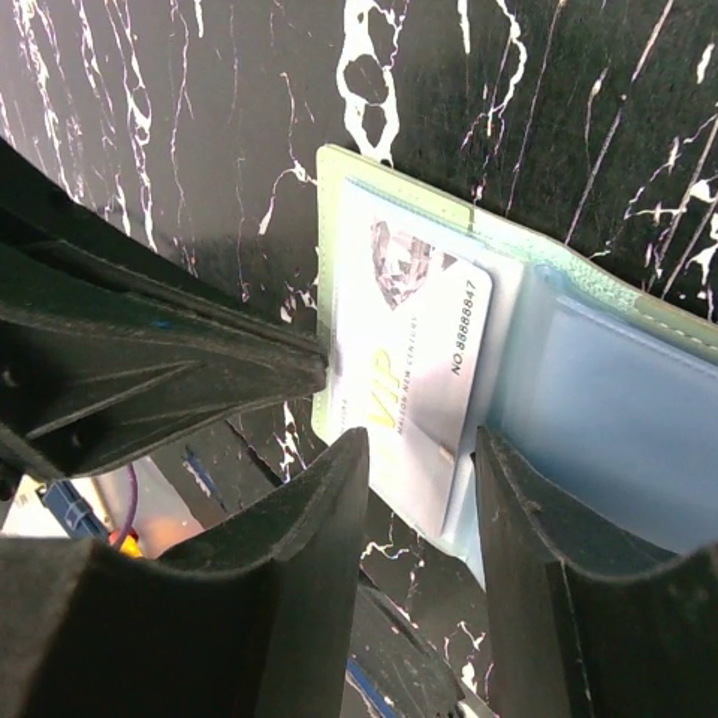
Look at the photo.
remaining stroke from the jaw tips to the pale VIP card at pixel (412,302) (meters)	0.026
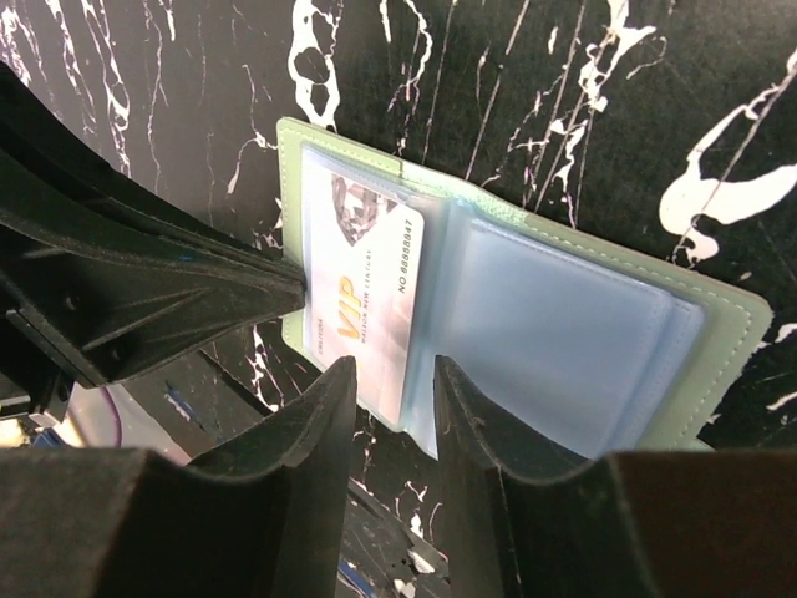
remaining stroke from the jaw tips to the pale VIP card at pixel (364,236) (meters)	0.043
